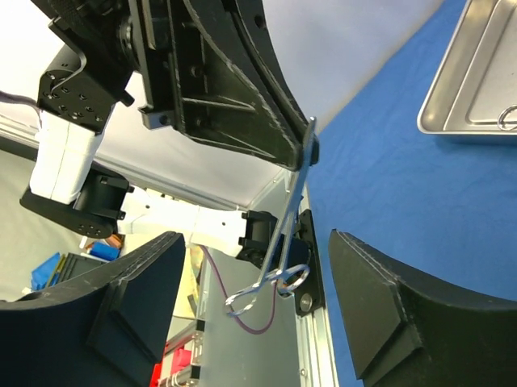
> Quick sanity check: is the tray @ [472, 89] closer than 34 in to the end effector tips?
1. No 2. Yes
2. Yes
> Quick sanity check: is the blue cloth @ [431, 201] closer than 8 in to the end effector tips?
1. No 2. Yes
1. No
